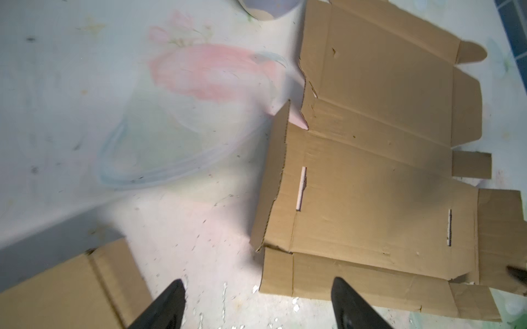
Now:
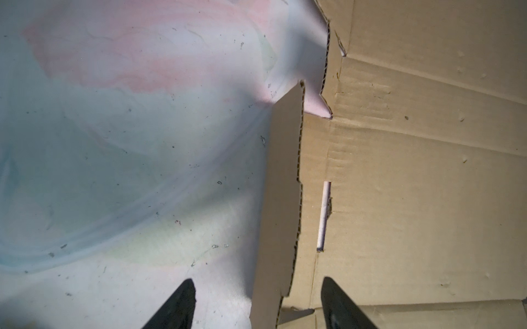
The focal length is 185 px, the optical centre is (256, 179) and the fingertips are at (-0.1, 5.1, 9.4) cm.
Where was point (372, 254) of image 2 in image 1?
[333, 220]
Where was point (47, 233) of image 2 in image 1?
[134, 168]
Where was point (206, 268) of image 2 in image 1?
[223, 209]
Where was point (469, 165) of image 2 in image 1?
[397, 172]
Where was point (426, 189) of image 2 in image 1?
[369, 182]
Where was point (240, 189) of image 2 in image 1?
[250, 162]
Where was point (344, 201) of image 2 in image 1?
[314, 180]
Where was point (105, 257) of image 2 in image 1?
[163, 189]
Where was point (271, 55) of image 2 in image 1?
[274, 91]
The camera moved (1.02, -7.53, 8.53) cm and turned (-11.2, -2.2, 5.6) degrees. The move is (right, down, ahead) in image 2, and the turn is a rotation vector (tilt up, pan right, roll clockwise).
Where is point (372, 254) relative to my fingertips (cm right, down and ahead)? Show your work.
In image 1: (333, 220)
Lens distortion: small
With the camera's turn undone = (333, 220) rotated by (11.2, 2.2, -5.6) degrees = (342, 176)
Shift in y = 176 - 254 = -78 px
Pixels from centre = 176 - 179 = -3 px
Depth = (focal length * move down - pixels from centre * move ahead) / shift = (185 * (-7.53) - (-3) * 8.53) / (-78) = (-1393.05 - (-25.59)) / (-78) = -1367.46 / (-78) = 17.5 cm
Right of the camera ~ 11.1 cm
Down from the camera ~ 6.6 cm
From the fingertips = (right, down, depth) - fingertips = (11.1, 6.6, 17.5) - (-0.1, 5.1, 9.4) = (11.2, 1.5, 8.1) cm
Is that point where the fingertips would close? no
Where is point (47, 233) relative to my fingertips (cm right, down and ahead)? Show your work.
In image 1: (134, 168)
Lens distortion: small
With the camera's turn undone = (134, 168) rotated by (11.2, 2.2, -5.6) degrees = (139, 143)
Shift in x = 139 - 47 = 92 px
Pixels from centre = 139 - 256 = -117 px
Depth = (focal length * move right - pixels from centre * move ahead) / shift = (185 * 1.02 - (-117) * 8.53) / 92 = (188.7 - (-998.01)) / 92 = 1186.71 / 92 = 12.9 cm
Right of the camera ~ -14.6 cm
Down from the camera ~ 3.5 cm
From the fingertips = (right, down, depth) - fingertips = (-14.6, 3.5, 12.9) - (-0.1, 5.1, 9.4) = (-14.5, -1.6, 3.5) cm
Is that point where the fingertips would close? no
